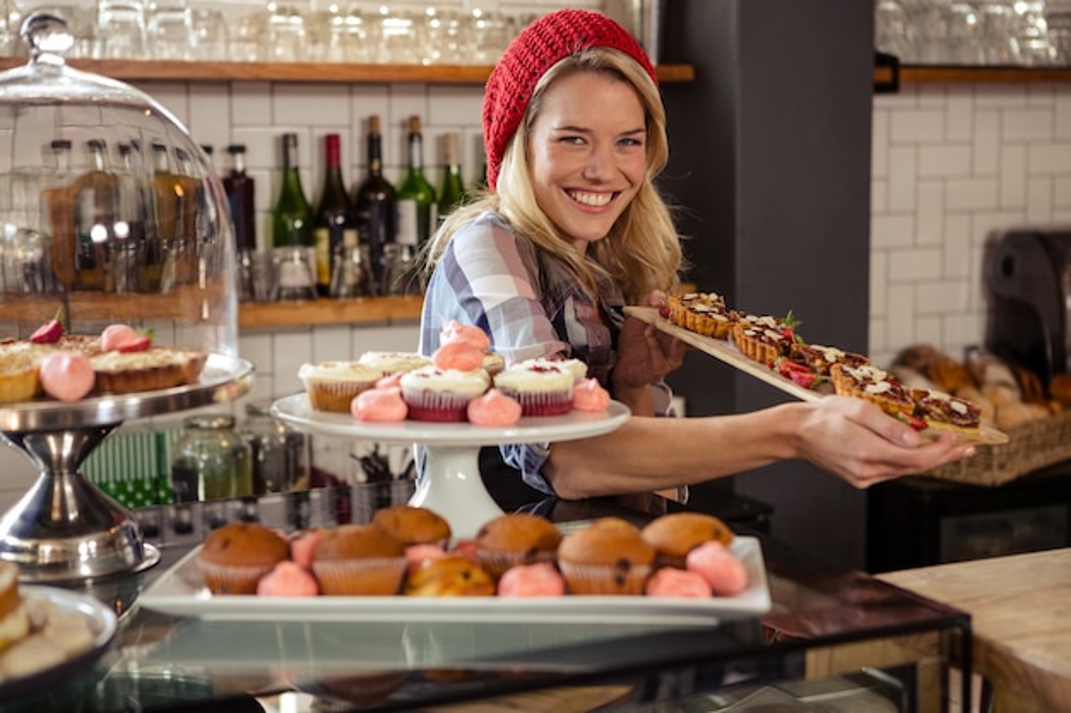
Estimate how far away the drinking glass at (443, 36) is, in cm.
383.0
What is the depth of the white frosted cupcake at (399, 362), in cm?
178.2
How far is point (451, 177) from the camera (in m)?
4.051
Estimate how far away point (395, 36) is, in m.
3.771
